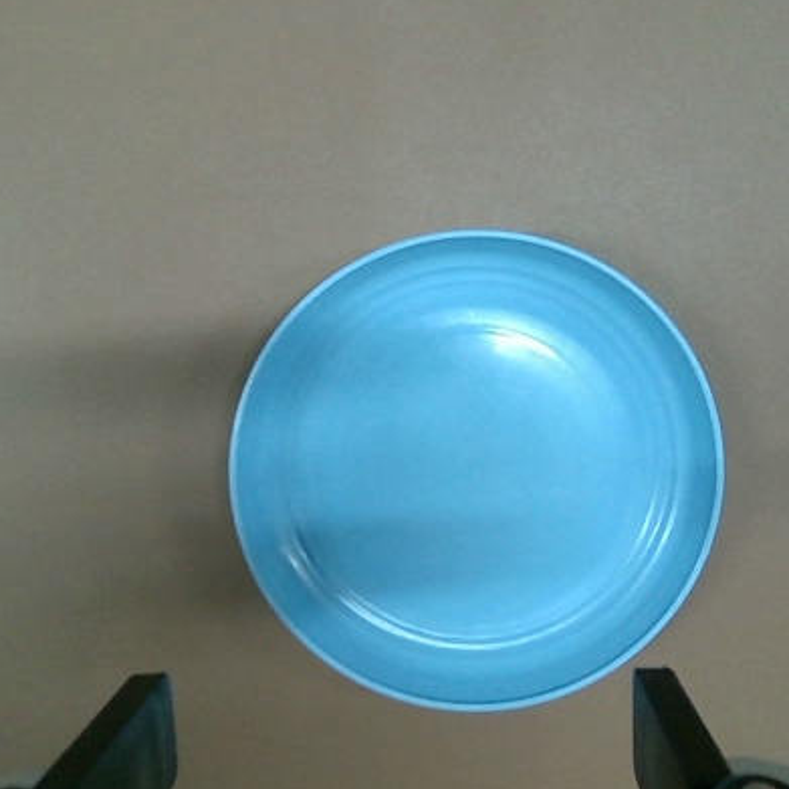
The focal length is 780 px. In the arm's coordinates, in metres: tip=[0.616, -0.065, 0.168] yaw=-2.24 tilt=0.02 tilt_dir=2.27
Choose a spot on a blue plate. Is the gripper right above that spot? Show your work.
Blue plate: at (477, 469)
Where the gripper would land: (428, 483)
Gap right in the picture: about 0.021 m
Gap up in the picture: about 0.006 m
Picture right, in the arm's axes = (cos(yaw), sin(yaw)) = (cos(-2.24), sin(-2.24)) = (-0.620, -0.784)
Picture up, in the arm's axes = (-sin(yaw), cos(yaw)) = (0.784, -0.620)
Move = gap right * picture right + gap up * picture up = 0.021 * (-0.620, -0.784) + 0.006 * (0.784, -0.620) = (-0.008, -0.020) m
Goal = tip + move = (0.616, -0.065) + (-0.008, -0.020) = (0.608, -0.085) m
Distance to move = sqrt((-0.008)^2 + (-0.020)^2) = 0.022 m
Lined up (within 0.02 m)? 0.022 >= 0.02, so no
